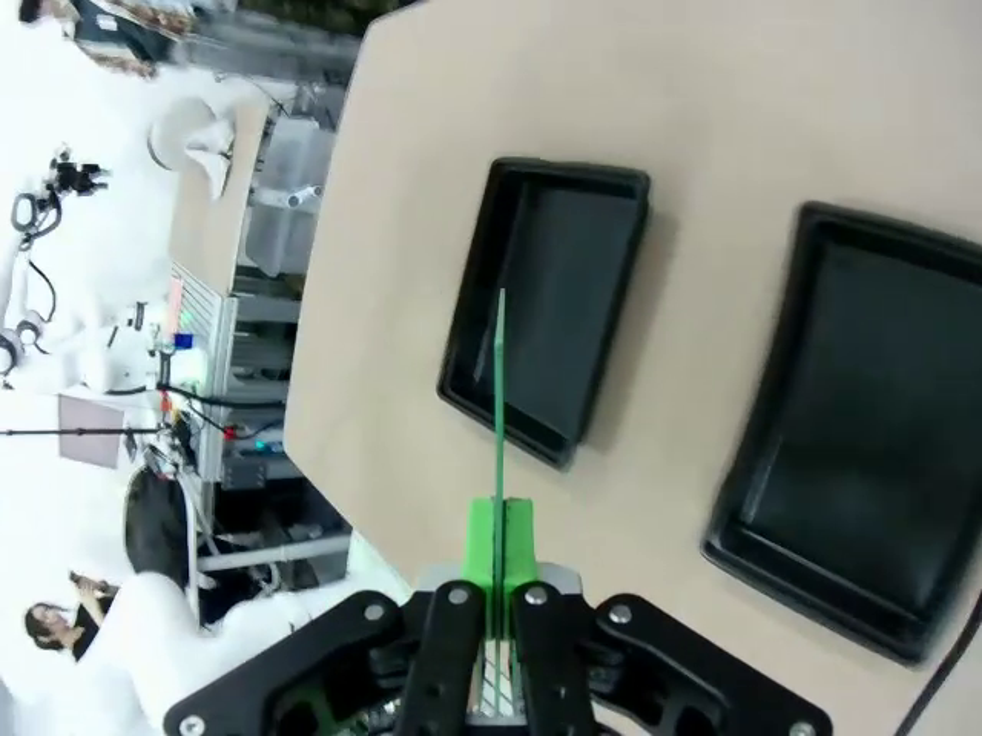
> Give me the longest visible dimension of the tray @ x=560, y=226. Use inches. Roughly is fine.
It measures roughly 7 in.
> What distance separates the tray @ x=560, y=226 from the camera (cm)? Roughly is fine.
Its depth is about 38 cm.
